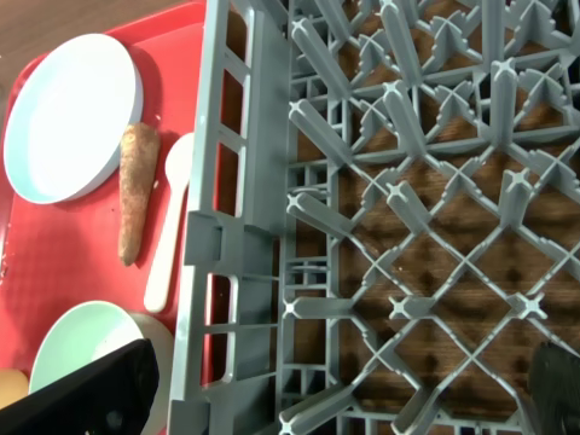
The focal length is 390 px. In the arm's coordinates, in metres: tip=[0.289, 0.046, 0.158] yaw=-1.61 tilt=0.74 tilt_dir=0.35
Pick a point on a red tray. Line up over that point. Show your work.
Red tray: pixel (50, 267)
Going straight down, the gripper lands at: (428, 332)
Gap right in the image ≈ -0.365 m
Gap up in the image ≈ 0.051 m
Image right, in the arm's axes = (cos(yaw), sin(yaw)) = (cos(-1.61), sin(-1.61)) = (-0.039, -0.999)
Image up, in the arm's axes = (-sin(yaw), cos(yaw)) = (0.999, -0.039)
Move = gap right × image right + gap up × image up = -0.365 × (-0.039, -0.999) + 0.051 × (0.999, -0.039) = (0.065, 0.363) m
Goal = tip + move = (0.289, 0.046) + (0.065, 0.363) = (0.354, 0.409) m
Distance to move = √(0.065² + 0.363²) = 0.369 m
Lined up already (within 0.02 m)? 0.369 ≥ 0.02, so no
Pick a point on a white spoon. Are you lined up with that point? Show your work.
White spoon: pixel (179, 157)
Going straight down, the gripper lands at: (428, 332)
Gap right in the image ≈ -0.210 m
Gap up in the image ≈ 0.142 m
Image right, in the arm's axes = (cos(yaw), sin(yaw)) = (cos(-1.61), sin(-1.61)) = (-0.039, -0.999)
Image up, in the arm's axes = (-sin(yaw), cos(yaw)) = (0.999, -0.039)
Move = gap right × image right + gap up × image up = -0.210 × (-0.039, -0.999) + 0.142 × (0.999, -0.039) = (0.150, 0.204) m
Goal = tip + move = (0.289, 0.046) + (0.150, 0.204) = (0.439, 0.250) m
Distance to move = √(0.150² + 0.204²) = 0.253 m
Lined up (within 0.02 m)? 0.253 ≥ 0.02, so no
